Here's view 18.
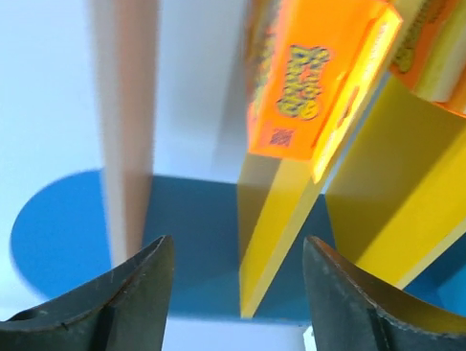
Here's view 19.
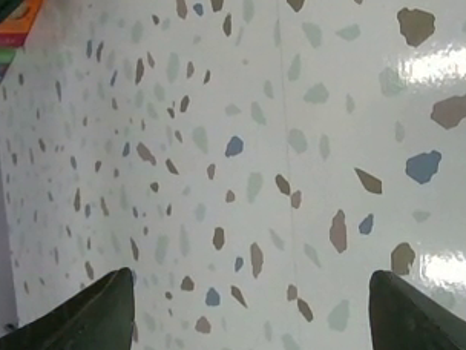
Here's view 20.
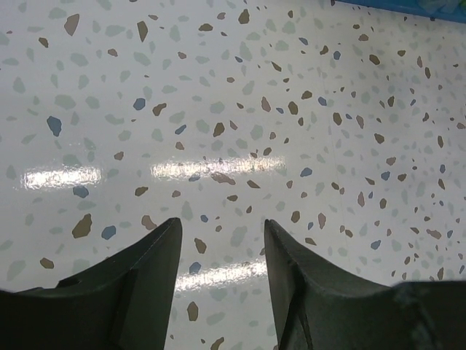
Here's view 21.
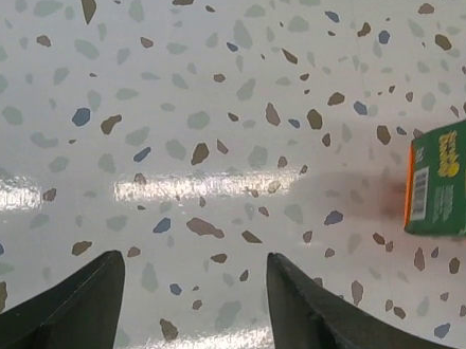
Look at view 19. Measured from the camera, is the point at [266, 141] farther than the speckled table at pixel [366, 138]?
yep

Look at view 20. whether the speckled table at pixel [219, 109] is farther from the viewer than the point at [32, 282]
yep

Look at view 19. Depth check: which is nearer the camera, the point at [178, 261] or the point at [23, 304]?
the point at [178, 261]

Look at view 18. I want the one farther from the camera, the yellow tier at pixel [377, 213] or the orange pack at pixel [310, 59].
the yellow tier

